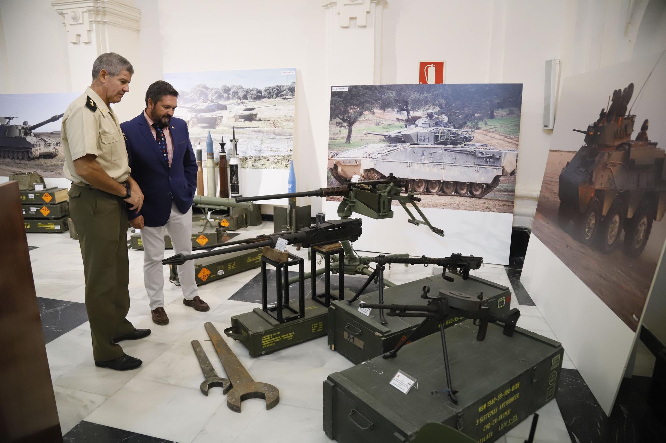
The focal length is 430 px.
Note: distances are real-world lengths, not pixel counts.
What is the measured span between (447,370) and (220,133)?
5653 millimetres

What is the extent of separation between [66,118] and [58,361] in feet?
5.48

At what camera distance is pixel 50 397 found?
6.71 feet

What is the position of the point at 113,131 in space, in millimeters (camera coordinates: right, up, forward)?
(-1397, 571, 2744)

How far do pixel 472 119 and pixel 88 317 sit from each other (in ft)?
14.3

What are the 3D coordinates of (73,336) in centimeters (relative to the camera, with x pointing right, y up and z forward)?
(-201, -90, 335)

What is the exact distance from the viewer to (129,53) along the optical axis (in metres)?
6.88

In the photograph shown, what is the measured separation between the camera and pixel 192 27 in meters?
6.71

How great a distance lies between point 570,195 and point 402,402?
2584 millimetres

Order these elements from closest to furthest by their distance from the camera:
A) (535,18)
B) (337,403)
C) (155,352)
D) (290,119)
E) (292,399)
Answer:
(337,403) < (292,399) < (155,352) < (535,18) < (290,119)

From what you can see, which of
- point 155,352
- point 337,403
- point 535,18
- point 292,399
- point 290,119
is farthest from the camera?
point 290,119

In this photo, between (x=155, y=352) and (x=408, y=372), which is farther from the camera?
(x=155, y=352)

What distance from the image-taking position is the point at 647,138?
8.68 feet

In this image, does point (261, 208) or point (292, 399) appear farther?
point (261, 208)

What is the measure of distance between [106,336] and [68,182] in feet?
17.5

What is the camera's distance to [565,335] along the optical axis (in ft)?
10.5

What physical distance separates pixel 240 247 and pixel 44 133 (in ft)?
21.2

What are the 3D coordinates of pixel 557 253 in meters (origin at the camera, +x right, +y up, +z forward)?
(1.91, -0.27, 3.67)

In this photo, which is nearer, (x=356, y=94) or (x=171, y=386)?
(x=171, y=386)

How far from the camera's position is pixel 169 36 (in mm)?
6844

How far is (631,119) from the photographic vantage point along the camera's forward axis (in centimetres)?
286

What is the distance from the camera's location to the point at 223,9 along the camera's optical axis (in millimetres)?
6531

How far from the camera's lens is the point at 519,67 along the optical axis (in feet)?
17.3
